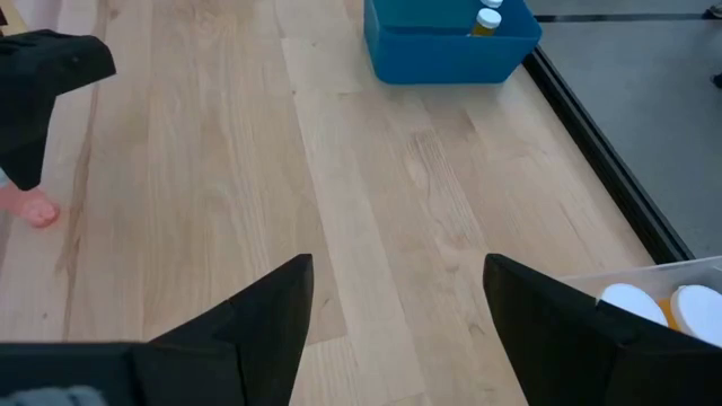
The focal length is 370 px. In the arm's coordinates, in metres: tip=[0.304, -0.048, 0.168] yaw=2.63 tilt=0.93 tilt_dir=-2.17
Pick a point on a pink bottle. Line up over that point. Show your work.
Pink bottle: at (33, 208)
Where the gripper would land: (349, 364)
Gap right in the picture ≈ -0.240 m
Gap up in the picture ≈ 0.098 m
Picture right, in the arm's axes = (cos(yaw), sin(yaw)) = (cos(2.63), sin(2.63)) = (-0.872, 0.490)
Picture up, in the arm's axes = (-sin(yaw), cos(yaw)) = (-0.490, -0.872)
Move = gap right · picture right + gap up · picture up = -0.240 · (-0.872, 0.490) + 0.098 · (-0.490, -0.872) = (0.161, -0.203) m
Target = tip + move = (0.304, -0.048) + (0.161, -0.203) = (0.465, -0.251) m
Distance to move = √(0.161² + (-0.203)²) = 0.259 m
Lined up already (within 0.02 m)? 0.259 ≥ 0.02, so no
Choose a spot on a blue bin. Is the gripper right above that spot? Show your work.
Blue bin: at (448, 47)
Where the gripper would land: (349, 364)
Gap right in the picture ≈ 0.092 m
Gap up in the picture ≈ 0.297 m
Picture right, in the arm's axes = (cos(yaw), sin(yaw)) = (cos(2.63), sin(2.63)) = (-0.872, 0.490)
Picture up, in the arm's axes = (-sin(yaw), cos(yaw)) = (-0.490, -0.872)
Move = gap right · picture right + gap up · picture up = 0.092 · (-0.872, 0.490) + 0.297 · (-0.490, -0.872) = (-0.226, -0.214) m
Target = tip + move = (0.304, -0.048) + (-0.226, -0.214) = (0.078, -0.262) m
Distance to move = √((-0.226)² + (-0.214)²) = 0.311 m
Lined up (within 0.02 m)? 0.311 ≥ 0.02, so no
